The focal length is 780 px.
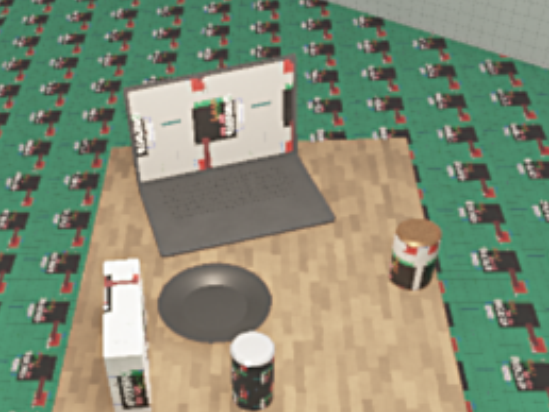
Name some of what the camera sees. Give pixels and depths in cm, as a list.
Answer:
- box [126, 338]: 114.9 cm
- can [413, 253]: 139.1 cm
- laptop [222, 158]: 170.6 cm
- plate [213, 302]: 141.2 cm

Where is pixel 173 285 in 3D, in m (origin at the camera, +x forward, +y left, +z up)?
(1.429, 0.183, -0.143)

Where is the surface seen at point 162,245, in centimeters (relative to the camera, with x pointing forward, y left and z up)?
(152.1, 21.6, -7.4)

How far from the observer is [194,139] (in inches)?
65.52

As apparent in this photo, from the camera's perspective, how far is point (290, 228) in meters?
1.565

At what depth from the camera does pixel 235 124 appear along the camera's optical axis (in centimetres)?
167.9

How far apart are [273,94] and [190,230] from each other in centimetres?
33.6

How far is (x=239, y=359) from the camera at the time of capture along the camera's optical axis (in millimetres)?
1157

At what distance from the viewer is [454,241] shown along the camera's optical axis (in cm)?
278.1

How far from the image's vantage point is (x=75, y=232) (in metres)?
2.804

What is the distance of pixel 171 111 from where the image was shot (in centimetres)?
161.9

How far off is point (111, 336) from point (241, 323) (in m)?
0.285

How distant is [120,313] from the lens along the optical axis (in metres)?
1.190

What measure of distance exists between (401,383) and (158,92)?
28.92 inches
